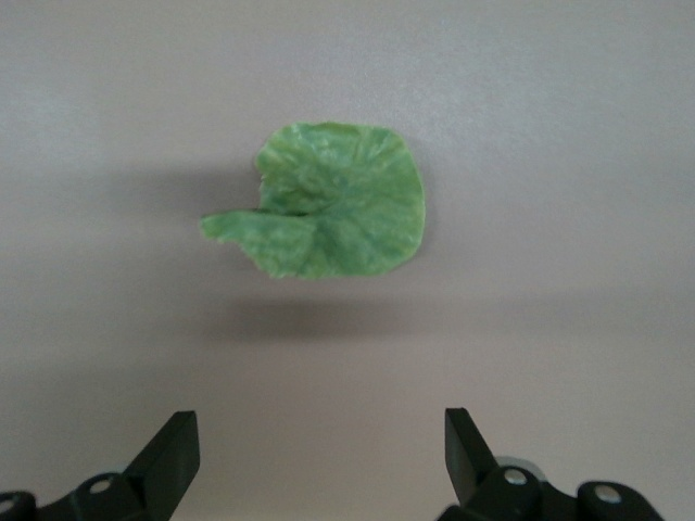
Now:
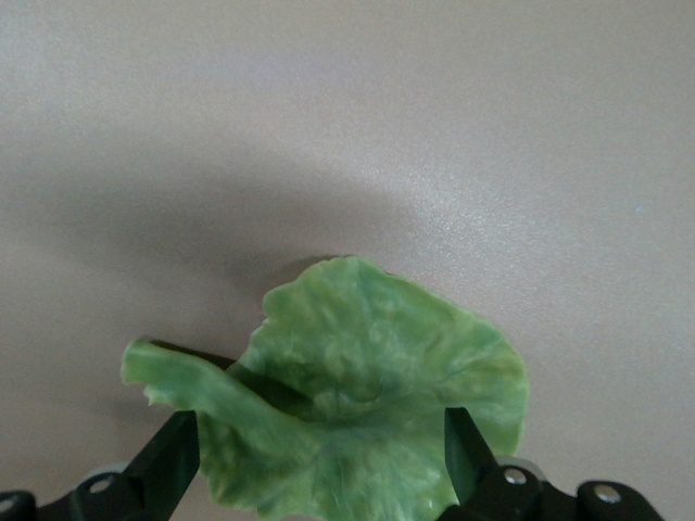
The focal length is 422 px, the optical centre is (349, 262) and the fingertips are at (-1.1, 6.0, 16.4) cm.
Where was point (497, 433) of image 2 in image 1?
[407, 182]
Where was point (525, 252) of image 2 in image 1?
[387, 77]
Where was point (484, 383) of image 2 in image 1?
[387, 159]
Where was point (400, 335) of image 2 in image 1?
[337, 155]
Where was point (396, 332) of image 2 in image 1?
[335, 154]
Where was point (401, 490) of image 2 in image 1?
[372, 235]
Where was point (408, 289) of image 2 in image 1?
[329, 127]
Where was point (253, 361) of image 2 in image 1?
[266, 202]
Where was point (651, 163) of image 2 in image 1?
out of view
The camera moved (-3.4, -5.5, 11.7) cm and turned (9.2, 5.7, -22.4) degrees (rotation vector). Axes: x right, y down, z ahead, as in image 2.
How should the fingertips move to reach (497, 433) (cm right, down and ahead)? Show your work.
In image 1: (407, 182)
Lens distortion: small
Without the rotation = (407, 182) rotated by (-9.2, -5.7, 22.4) degrees = (378, 269)
Parallax in y = 269 - 433 = -164 px
Pixels from centre = 269 - 262 = 7 px
Depth = (focal length × move down - pixels from centre × move ahead) / parallax = (422 × (-5.5) - 7 × 11.7) / (-164) = (-2321 - 81.9) / (-164) = -2402.9 / (-164) = 14.7 cm
Right of the camera = (x - centre x) × depth / focal length = (497 - 349) × 14.7 / 422 = 5.2 cm
Down from the camera = (y - centre y) × depth / focal length = (433 - 262) × 14.7 / 422 = 6.0 cm
Offset = (right, down, depth) - fingertips = (5.2, 6.0, 14.7) - (-1.1, 6.0, 16.4) = (6.3, 0.0, -1.7) cm
Is that point where the fingertips would close? no
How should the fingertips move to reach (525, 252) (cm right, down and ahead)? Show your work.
In image 1: (387, 77)
Lens distortion: small
Without the rotation = (387, 77) rotated by (-9.2, -5.7, 22.4) degrees = (396, 171)
Parallax in x = 396 - 525 = -129 px
Pixels from centre = 396 - 349 = 47 px
Depth = (focal length × move right - pixels from centre × move ahead) / parallax = (422 × (-3.4) - 47 × 11.7) / (-129) = (-1434.8 - 549.9) / (-129) = -1984.7 / (-129) = 15.4 cm
Right of the camera = (x - centre x) × depth / focal length = (525 - 349) × 15.4 / 422 = 6.4 cm
Down from the camera = (y - centre y) × depth / focal length = (252 - 262) × 15.4 / 422 = -0.4 cm
Offset = (right, down, depth) - fingertips = (6.4, -0.4, 15.4) - (-1.1, 6.0, 16.4) = (7.5, -6.4, -1.0) cm
Is that point where the fingertips would close? no
